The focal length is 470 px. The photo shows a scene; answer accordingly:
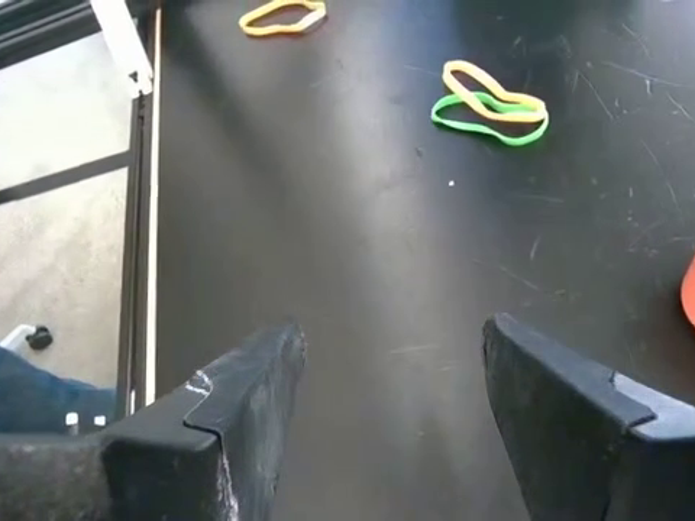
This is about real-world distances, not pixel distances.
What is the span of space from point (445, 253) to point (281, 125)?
0.531 ft

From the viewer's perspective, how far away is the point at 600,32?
30.7 centimetres

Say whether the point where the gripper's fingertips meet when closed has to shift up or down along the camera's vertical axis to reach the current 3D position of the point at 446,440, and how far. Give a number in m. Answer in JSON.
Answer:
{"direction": "down", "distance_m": 0.072}

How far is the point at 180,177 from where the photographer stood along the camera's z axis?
356mm

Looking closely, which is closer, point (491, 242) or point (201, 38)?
point (491, 242)

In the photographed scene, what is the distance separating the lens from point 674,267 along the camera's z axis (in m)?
0.237

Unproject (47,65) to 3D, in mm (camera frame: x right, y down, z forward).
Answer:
(-1298, -842, 2022)

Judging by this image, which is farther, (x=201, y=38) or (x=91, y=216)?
(x=91, y=216)

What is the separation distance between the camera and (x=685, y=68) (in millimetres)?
280

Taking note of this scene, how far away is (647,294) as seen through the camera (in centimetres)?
23.5

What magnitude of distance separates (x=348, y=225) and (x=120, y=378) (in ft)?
0.574

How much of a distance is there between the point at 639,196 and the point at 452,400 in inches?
6.05

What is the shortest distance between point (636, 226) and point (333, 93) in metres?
0.220

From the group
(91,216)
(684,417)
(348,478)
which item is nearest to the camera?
(684,417)

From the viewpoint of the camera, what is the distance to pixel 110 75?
6.104 ft

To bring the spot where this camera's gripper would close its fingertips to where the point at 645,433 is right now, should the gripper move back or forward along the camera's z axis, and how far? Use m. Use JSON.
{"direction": "back", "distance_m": 0.053}

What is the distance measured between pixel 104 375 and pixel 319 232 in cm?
123.1

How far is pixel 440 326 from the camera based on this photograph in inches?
10.13

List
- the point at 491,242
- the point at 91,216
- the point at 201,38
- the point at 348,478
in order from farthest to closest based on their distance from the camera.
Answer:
1. the point at 91,216
2. the point at 201,38
3. the point at 491,242
4. the point at 348,478

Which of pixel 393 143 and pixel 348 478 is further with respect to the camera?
pixel 393 143

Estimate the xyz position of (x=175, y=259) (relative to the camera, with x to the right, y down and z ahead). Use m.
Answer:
(-0.118, -0.001, 0.325)

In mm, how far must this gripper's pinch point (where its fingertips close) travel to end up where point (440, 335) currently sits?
153

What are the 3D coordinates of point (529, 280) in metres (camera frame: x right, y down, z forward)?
(0.099, 0.011, 0.254)

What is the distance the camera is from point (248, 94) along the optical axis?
37.1 cm

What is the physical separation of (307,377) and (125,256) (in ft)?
0.556

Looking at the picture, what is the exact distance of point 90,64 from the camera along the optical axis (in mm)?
1935

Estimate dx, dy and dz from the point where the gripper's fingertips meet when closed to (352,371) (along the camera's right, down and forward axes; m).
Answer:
(-0.009, 0.043, 0.152)
